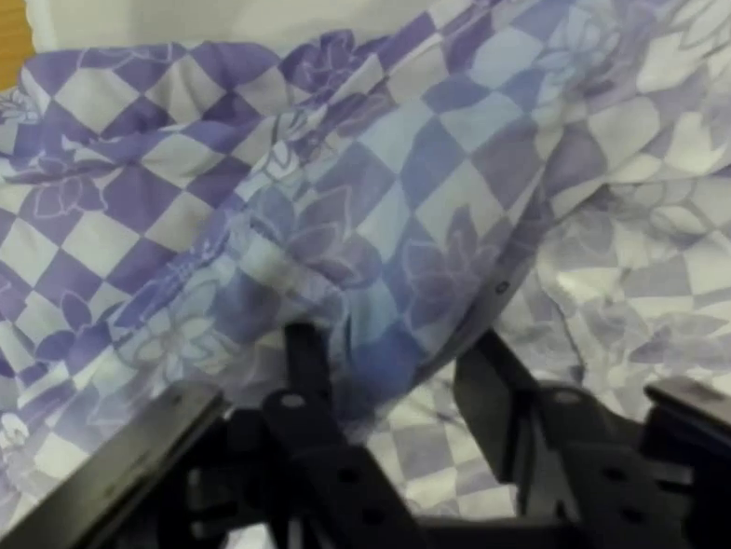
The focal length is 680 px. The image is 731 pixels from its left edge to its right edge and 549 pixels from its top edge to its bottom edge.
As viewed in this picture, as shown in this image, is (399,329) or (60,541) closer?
(60,541)

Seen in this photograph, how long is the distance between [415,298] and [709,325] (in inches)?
3.64

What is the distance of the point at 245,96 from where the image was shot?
17.8cm

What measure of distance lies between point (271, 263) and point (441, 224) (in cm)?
3.8

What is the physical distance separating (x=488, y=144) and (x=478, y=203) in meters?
0.01

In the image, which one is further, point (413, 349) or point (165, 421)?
point (413, 349)

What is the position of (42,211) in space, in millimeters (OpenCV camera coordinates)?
(-84, -17, 170)

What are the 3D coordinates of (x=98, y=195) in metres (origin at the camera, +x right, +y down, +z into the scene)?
(-0.068, -0.020, 0.167)

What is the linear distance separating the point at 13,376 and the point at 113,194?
64mm

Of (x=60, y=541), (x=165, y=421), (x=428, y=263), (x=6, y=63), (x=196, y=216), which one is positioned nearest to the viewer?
(x=60, y=541)

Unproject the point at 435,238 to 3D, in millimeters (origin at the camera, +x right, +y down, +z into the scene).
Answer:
(14, -8, 148)

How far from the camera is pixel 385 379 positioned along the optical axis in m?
0.15

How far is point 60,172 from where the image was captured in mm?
168

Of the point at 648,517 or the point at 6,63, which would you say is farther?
the point at 6,63

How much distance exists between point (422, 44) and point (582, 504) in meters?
0.12

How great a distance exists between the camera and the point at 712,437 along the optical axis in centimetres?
11.6

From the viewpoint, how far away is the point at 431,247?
0.487 feet

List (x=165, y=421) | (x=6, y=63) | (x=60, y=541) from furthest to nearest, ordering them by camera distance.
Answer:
(x=6, y=63) > (x=165, y=421) > (x=60, y=541)

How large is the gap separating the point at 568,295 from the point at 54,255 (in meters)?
0.14

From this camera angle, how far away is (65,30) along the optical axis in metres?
0.16

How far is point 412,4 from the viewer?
0.607ft

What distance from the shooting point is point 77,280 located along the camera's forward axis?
0.558 feet

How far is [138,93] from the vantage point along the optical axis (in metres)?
0.17
